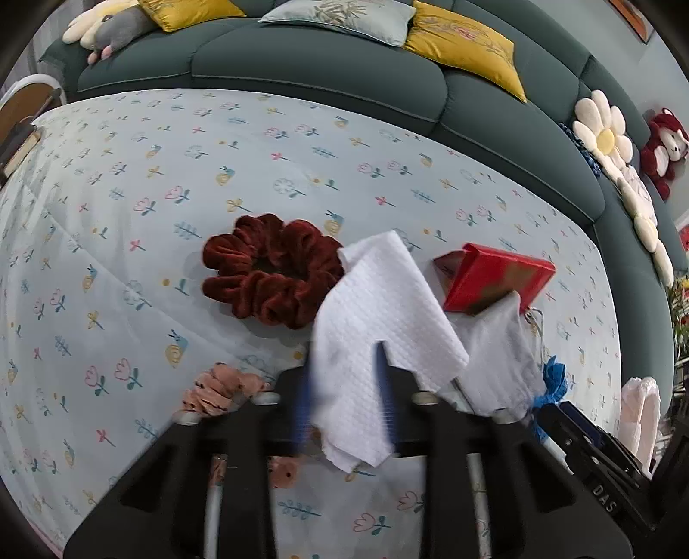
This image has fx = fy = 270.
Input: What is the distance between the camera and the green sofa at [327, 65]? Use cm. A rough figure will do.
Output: about 48 cm
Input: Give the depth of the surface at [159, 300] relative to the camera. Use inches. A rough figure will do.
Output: about 5 in
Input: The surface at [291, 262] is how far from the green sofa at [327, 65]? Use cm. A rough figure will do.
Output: about 60 cm
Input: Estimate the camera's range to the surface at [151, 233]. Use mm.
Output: about 153 mm
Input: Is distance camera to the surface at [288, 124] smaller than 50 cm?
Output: yes
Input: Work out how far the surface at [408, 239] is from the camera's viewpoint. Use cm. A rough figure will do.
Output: about 20 cm
